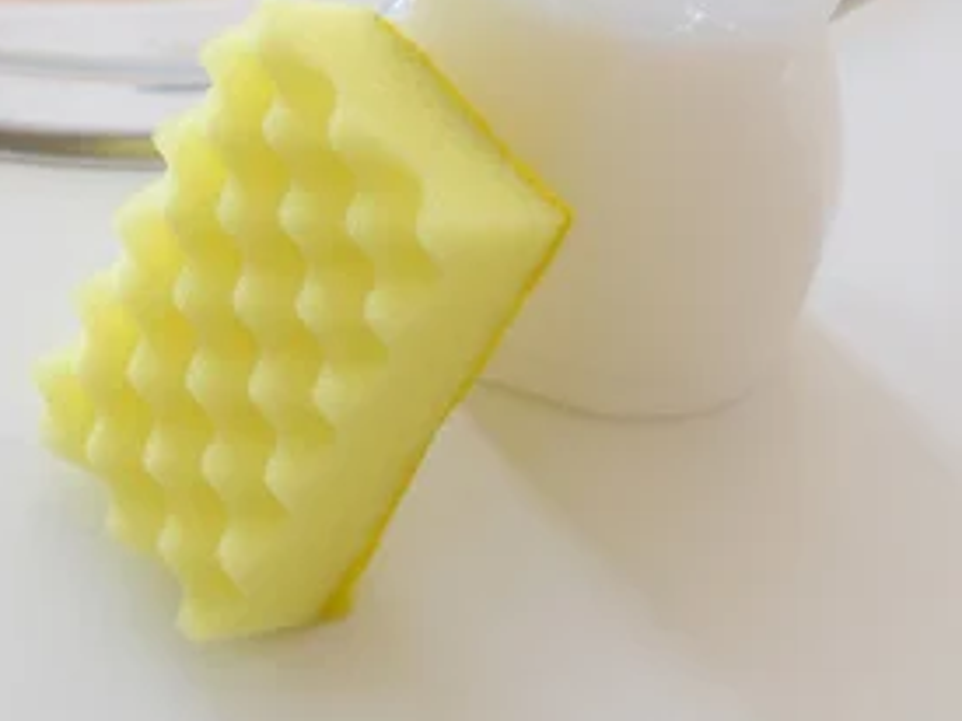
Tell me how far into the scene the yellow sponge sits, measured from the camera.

63.3 centimeters

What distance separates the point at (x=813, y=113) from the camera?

64.7 centimeters

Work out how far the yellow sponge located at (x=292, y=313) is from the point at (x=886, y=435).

11.8 centimeters

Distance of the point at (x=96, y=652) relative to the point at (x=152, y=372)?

4.8 centimeters

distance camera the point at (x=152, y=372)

65.2 centimeters

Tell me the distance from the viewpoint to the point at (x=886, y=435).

67.9 centimeters

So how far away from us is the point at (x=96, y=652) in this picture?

65.2 centimeters

